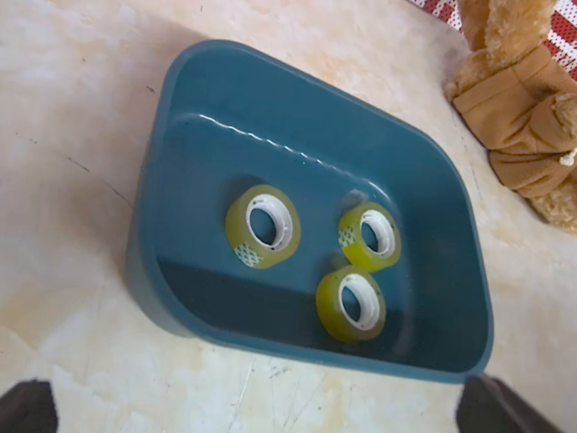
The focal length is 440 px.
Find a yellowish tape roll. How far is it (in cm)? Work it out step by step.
Pixel: (259, 253)
Opposite edges: (244, 193), (282, 260)
Size in the image = sqrt((282 - 244)^2 + (260 - 193)^2) = 77 px
Physical size ≈ 4.6 cm
Depth = focal length * physical size / size in the image = 440 * 4.6 / 77 = 26.3 cm
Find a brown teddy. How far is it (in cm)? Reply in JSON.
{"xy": [564, 150], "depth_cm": 43.3}
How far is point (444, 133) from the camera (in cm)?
48.7
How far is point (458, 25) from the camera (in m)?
0.641
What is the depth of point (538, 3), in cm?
42.7
